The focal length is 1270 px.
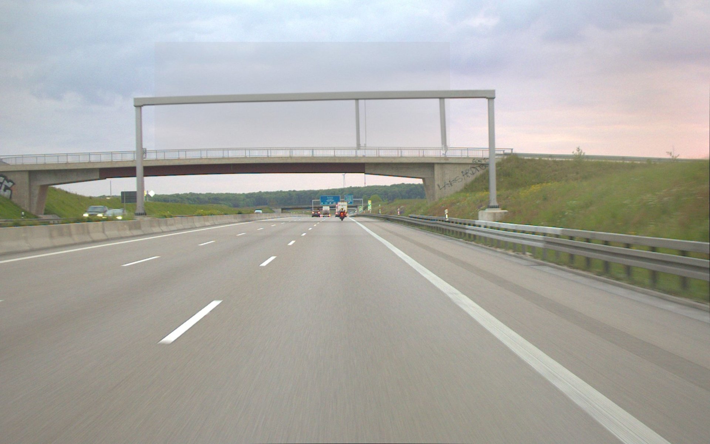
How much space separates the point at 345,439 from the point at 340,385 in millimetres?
2335

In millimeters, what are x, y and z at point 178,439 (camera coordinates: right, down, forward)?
(-1147, 1449, 8343)

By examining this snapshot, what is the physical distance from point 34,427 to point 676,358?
6803 millimetres

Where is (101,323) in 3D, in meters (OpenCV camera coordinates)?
(-3.25, 1.36, 16.36)

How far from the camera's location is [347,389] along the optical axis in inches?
415

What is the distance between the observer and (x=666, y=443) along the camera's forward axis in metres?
8.23

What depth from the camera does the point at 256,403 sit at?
32.3ft

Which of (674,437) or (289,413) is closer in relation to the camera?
(674,437)

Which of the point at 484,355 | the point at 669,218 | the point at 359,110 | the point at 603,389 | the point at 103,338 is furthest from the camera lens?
the point at 359,110

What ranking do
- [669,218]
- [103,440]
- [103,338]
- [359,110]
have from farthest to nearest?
[359,110] > [669,218] > [103,338] > [103,440]

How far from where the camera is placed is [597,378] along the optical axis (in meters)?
11.3

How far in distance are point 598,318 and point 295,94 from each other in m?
57.0

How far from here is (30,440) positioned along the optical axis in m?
8.38

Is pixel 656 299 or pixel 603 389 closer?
pixel 603 389

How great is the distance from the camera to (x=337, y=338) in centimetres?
1462

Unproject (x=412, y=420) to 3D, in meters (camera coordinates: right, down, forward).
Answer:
(0.43, 1.46, 9.14)

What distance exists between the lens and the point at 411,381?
11000mm

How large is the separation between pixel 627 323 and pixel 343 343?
14.6 feet

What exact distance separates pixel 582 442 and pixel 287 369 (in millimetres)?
4100

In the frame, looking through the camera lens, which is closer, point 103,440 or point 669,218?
point 103,440

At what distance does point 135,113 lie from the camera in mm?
72747

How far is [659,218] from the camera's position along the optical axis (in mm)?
38883

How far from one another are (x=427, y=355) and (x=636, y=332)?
3.62 m
